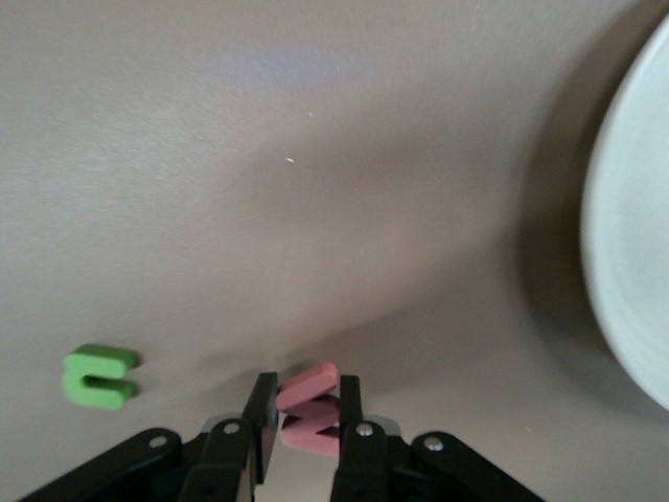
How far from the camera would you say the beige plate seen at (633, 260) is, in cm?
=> Depth: 15.8 centimetres.
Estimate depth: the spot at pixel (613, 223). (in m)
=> Somewhere near 0.152 metres.
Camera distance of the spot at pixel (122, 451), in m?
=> That's 0.107 metres.
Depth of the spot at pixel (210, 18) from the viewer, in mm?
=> I'd say 140 millimetres.
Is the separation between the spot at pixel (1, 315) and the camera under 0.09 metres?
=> Nope.
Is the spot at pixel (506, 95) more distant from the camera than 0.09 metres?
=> Yep.
